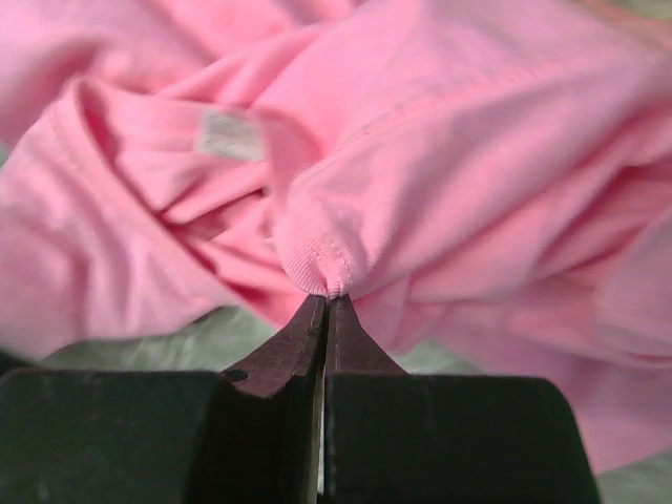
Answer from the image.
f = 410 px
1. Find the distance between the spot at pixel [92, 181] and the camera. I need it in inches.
About 8.8 in
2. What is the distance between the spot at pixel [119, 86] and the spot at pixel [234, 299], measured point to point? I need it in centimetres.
About 12.6 cm
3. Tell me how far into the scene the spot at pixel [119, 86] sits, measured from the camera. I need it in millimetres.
About 212 mm
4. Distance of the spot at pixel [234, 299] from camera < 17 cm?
No
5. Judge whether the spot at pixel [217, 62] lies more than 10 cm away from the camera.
Yes
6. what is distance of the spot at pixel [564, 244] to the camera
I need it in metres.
About 0.152 m
